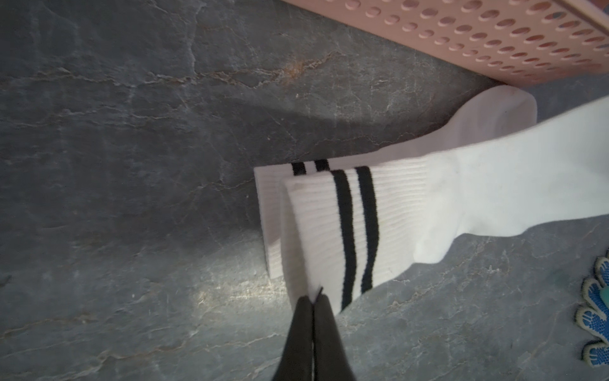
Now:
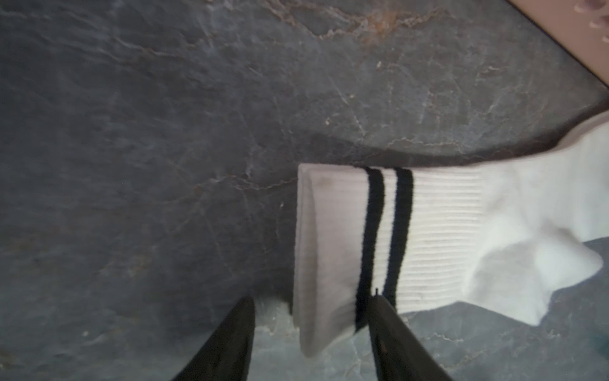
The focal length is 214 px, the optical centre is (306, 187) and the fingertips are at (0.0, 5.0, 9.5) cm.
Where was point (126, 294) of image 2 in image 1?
[154, 267]
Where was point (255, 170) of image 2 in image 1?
[226, 177]
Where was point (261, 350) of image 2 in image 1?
[250, 297]
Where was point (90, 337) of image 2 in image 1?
[136, 298]
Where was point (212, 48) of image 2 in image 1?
[187, 108]
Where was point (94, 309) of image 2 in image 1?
[136, 279]
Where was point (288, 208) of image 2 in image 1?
[252, 198]
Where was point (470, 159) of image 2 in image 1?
[380, 144]
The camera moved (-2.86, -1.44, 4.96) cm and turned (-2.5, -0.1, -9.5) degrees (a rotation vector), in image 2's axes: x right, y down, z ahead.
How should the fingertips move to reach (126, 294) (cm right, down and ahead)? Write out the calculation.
Same point in image 1: (154, 267)
Lens distortion: small
Without the rotation = (154, 267) rotated by (2.5, 0.1, 9.5) degrees = (146, 231)
Shift in y = 231 - 294 = -63 px
Pixels from centre = 231 - 187 = 44 px
Depth = (focal length * move down - pixels from centre * move ahead) / shift = (214 * (-1.44) - 44 * 4.96) / (-63) = (-308.16 - 218.24) / (-63) = -526.4 / (-63) = 8.4 cm
Right of the camera ≈ -7.1 cm
Down from the camera ≈ 3.9 cm
From the fingertips = (right, down, depth) - fingertips = (-7.1, 3.9, 8.4) - (0.0, 5.0, 9.5) = (-7.1, -1.1, -1.1) cm
Between the fingers? no
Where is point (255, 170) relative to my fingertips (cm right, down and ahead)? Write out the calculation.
Same point in image 1: (226, 177)
Lens distortion: small
Without the rotation = (226, 177) rotated by (2.5, 0.1, 9.5) degrees = (230, 155)
Shift in x = 230 - 255 = -25 px
Pixels from centre = 230 - 306 = -76 px
Depth = (focal length * move right - pixels from centre * move ahead) / shift = (214 * (-2.86) - (-76) * 4.96) / (-25) = (-612.04 - (-376.96)) / (-25) = -235.08 / (-25) = 9.4 cm
Right of the camera = (x - centre x) * depth / focal length = (255 - 306) * 9.4 / 214 = -2.2 cm
Down from the camera = (y - centre y) * depth / focal length = (170 - 187) * 9.4 / 214 = -0.7 cm
From the fingertips = (right, down, depth) - fingertips = (-2.2, -0.7, 9.4) - (0.0, 5.0, 9.5) = (-2.2, -5.7, -0.1) cm
Between the fingers? no
